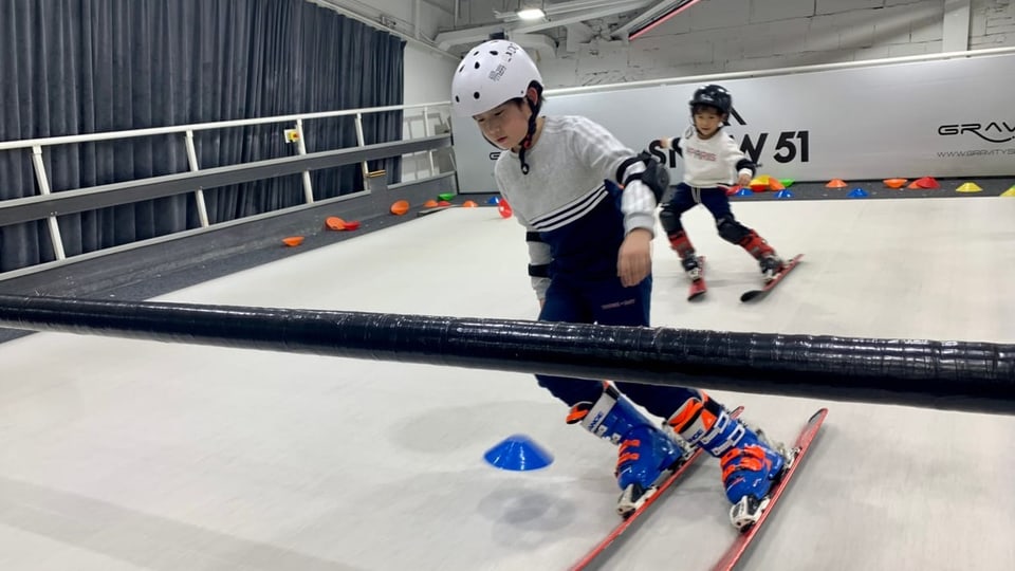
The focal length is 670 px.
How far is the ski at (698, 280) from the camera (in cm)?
390.0
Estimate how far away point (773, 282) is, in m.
3.86
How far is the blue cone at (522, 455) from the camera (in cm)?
217.4
